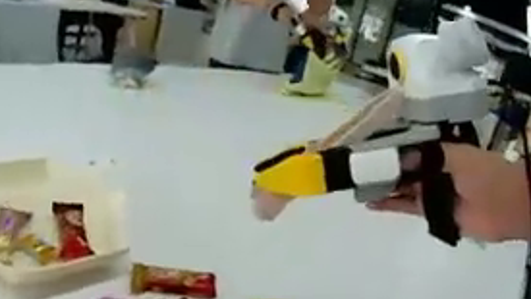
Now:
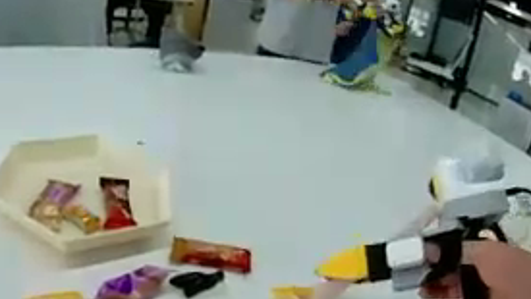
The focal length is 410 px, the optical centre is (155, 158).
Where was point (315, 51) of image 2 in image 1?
[268, 61]
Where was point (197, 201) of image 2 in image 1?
[155, 224]
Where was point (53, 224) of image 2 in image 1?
[4, 256]
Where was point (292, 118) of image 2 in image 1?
[249, 132]
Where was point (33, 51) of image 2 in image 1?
out of view
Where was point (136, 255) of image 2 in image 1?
[94, 285]
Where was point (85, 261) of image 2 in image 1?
[41, 294]
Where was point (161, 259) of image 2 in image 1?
[120, 289]
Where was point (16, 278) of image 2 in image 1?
out of view
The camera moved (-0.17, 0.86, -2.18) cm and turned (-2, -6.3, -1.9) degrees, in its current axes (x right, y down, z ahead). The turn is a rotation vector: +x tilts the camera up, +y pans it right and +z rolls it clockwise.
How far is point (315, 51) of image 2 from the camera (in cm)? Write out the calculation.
In image 1: (268, 61)
Lens distortion: too large to triangulate
Depth ≈ 157.2 cm
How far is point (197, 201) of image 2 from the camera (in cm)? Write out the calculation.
In image 1: (155, 224)
Lens distortion: small
With the camera's turn undone = (155, 224) rotated by (2, 6.3, 1.9) degrees = (198, 210)
Disparity in y = 210 - 201 = 9 px, too small to triangulate
Depth ≈ 51.1 cm
